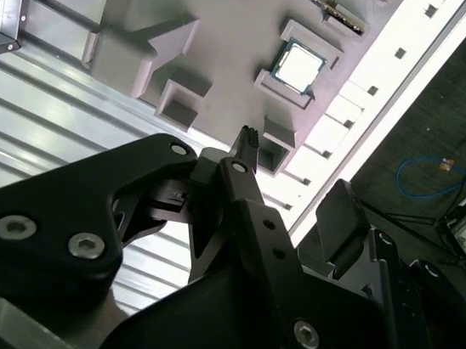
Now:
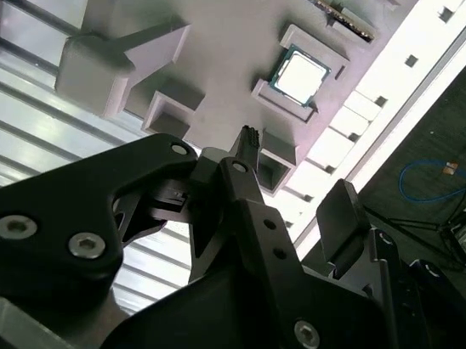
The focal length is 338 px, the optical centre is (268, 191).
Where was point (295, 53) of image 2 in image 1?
[294, 45]
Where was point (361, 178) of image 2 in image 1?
[356, 162]
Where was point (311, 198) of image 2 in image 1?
[309, 181]
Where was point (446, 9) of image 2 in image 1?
[430, 6]
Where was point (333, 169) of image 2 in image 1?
[330, 154]
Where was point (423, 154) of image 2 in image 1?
[420, 151]
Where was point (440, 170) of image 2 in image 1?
[437, 166]
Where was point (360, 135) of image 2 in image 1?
[354, 122]
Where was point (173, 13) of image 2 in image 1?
[184, 9]
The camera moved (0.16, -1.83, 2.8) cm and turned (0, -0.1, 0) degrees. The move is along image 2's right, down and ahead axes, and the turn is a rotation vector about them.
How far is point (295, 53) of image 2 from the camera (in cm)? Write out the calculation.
Same point in image 1: (294, 45)
Lens distortion: small
Corrected for the turn = (294, 45) rotated by (0, 0.1, 0) degrees = (295, 45)
Shift in y = 45 − 53 = -8 px, too small to triangulate
Depth by eye ≈ 26.2 cm
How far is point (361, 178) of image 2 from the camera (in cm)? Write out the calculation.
Same point in image 1: (356, 162)
Lens distortion: small
Corrected for the turn = (356, 162) rotated by (0, 0.1, 0) degrees = (357, 162)
Shift in y = 162 − 178 = -16 px
Pixels from centre = 162 − 191 = -29 px
Depth = (focal length × move down − pixels from centre × move ahead) ÷ shift = (338 × (-1.83) − (-29) × 2.8) ÷ (-16) = (-618.54 − (-81.2)) ÷ (-16) = -537.34 ÷ (-16) = 33.6 cm
